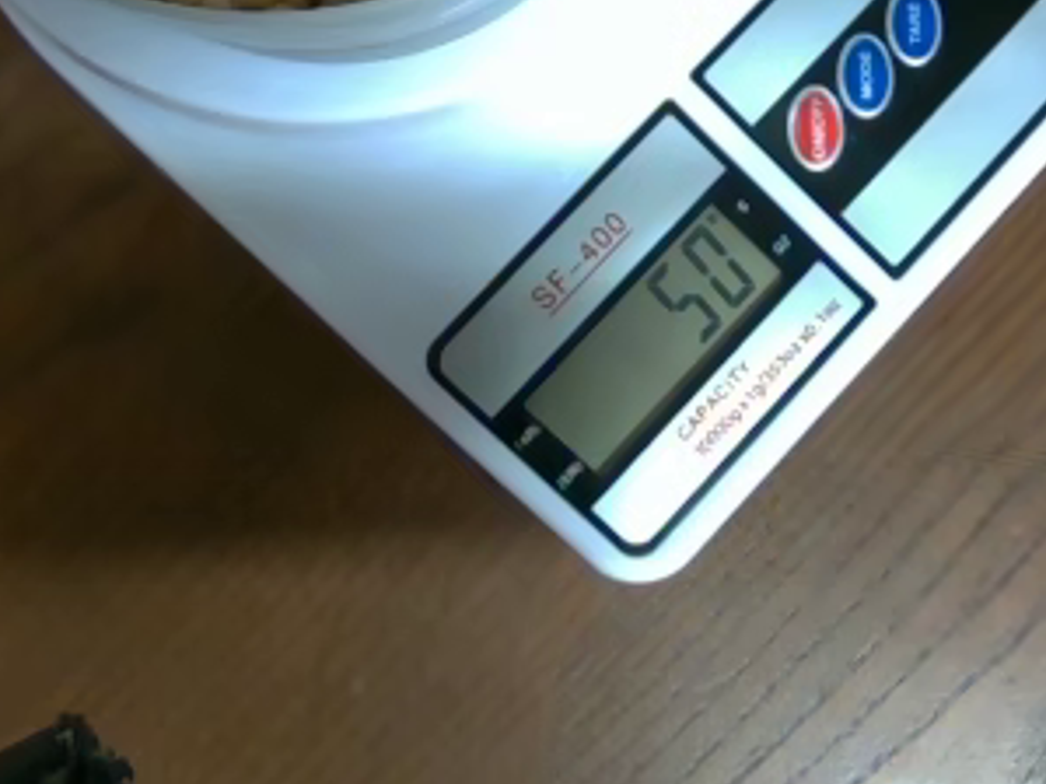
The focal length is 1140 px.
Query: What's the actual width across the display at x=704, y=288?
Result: 18 mm.
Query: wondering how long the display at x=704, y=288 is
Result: 51 mm.
